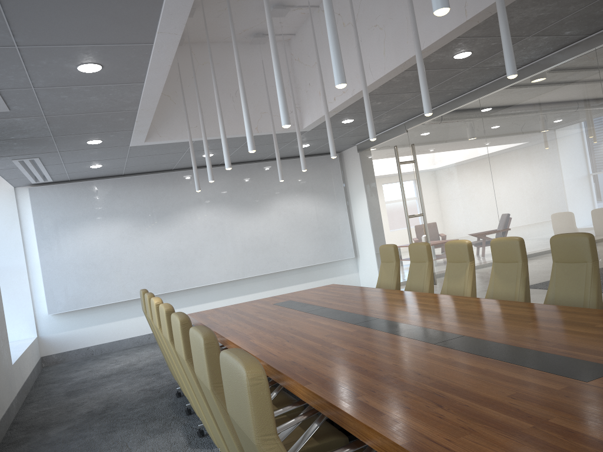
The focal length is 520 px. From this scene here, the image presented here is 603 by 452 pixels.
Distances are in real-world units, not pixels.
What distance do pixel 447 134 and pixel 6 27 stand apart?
681 cm

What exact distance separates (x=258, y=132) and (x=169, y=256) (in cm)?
375

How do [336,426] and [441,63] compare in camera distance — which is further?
[441,63]

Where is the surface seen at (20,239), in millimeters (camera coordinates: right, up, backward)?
(-5384, -254, -9999)

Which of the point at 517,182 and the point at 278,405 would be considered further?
the point at 517,182

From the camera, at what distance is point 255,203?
11538 mm

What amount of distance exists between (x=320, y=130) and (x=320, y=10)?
7.36 feet

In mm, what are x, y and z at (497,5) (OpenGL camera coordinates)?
(1358, 1533, -3621)

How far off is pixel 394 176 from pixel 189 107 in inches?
171

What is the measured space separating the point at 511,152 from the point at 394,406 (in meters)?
5.87

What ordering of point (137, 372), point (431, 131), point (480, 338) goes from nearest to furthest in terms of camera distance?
point (480, 338) → point (137, 372) → point (431, 131)

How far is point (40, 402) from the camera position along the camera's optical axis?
733 centimetres

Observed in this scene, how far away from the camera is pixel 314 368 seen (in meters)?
3.45

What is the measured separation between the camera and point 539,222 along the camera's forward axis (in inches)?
283

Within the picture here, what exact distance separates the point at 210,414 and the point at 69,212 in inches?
322

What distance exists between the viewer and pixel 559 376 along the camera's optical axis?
2586 millimetres

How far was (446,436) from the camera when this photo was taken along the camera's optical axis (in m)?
2.11

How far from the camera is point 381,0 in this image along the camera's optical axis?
20.0 feet

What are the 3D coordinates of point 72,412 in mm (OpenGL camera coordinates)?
(-2887, -2353, -6573)

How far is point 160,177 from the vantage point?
427 inches

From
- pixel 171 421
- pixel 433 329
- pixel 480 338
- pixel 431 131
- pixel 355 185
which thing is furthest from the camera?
pixel 355 185

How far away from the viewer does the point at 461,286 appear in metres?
6.00

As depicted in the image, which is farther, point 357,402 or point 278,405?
point 278,405
